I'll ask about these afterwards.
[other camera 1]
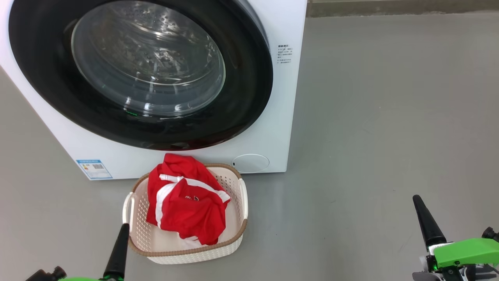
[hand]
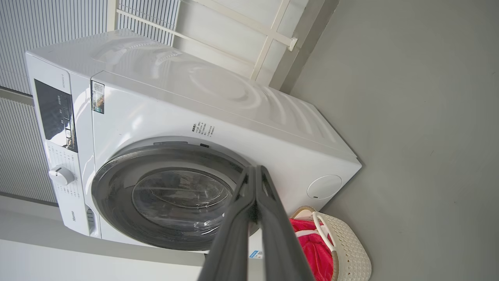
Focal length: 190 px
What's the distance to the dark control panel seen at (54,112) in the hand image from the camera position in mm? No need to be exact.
Approx. 404 mm
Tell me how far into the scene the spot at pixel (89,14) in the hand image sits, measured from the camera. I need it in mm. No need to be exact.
Approx. 976 mm
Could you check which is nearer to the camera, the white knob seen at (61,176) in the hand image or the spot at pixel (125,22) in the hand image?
The white knob seen at (61,176) in the hand image
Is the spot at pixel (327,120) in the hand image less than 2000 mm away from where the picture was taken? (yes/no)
Yes
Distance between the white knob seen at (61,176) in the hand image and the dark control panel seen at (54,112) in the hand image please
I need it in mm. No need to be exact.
Approx. 179 mm
